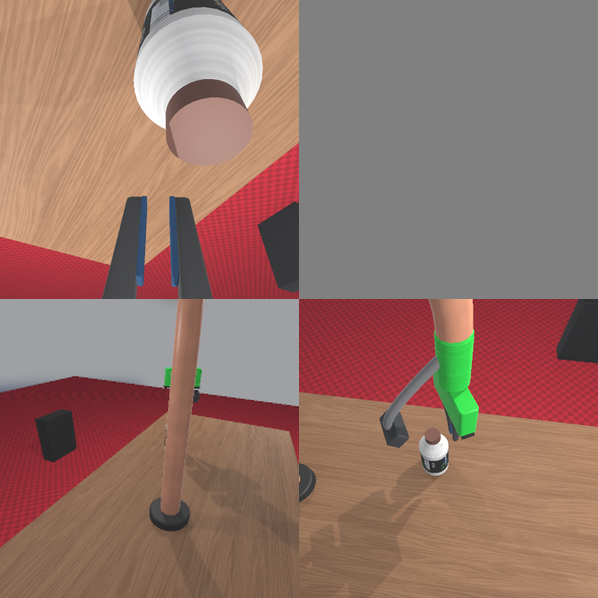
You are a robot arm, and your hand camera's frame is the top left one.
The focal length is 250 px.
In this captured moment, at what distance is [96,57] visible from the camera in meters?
0.198

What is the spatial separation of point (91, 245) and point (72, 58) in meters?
0.311

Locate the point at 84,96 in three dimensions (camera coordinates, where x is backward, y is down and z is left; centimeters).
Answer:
(-22.2, -4.8, 5.8)

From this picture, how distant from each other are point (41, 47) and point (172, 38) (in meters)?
0.141

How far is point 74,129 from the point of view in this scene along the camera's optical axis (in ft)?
0.809

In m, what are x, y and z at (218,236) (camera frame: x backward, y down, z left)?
(-2.030, 0.722, -0.572)

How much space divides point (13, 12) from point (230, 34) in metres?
0.164

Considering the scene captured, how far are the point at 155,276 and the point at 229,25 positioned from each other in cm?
286.7

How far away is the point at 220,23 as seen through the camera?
0.095 m

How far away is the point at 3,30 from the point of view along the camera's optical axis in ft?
0.615

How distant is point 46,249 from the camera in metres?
2.282

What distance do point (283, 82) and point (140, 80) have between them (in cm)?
15.4

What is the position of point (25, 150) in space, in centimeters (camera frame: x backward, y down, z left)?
(-26.8, 0.1, 13.5)

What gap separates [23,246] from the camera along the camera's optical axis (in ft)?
7.428

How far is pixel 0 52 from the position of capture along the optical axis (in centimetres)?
19.8

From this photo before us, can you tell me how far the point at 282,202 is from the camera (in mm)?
1707

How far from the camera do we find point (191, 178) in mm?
288
